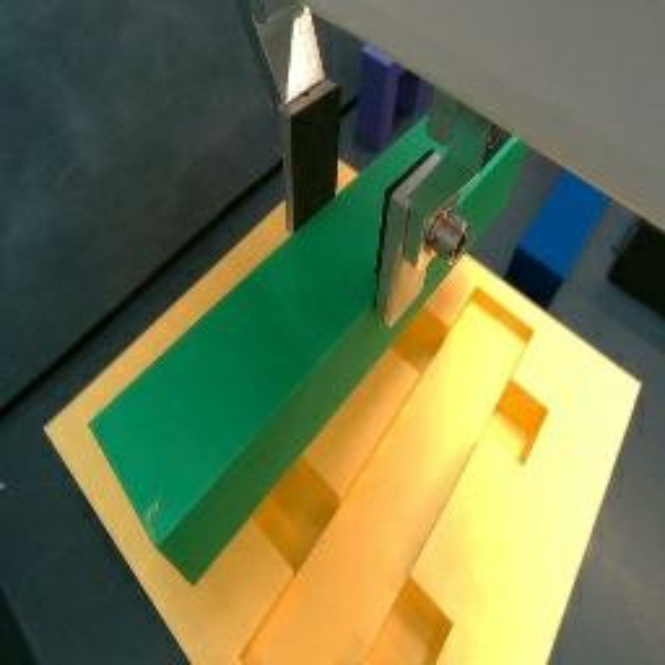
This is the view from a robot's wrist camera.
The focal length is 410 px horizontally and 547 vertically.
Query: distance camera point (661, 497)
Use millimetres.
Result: Estimated at 253mm.
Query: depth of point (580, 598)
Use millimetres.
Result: It's 226mm away.
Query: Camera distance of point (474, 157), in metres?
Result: 0.100m from the camera.
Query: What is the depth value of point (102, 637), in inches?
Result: The depth is 8.3in.
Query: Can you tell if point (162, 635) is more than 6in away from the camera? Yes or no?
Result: Yes
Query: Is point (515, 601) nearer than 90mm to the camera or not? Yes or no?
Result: No
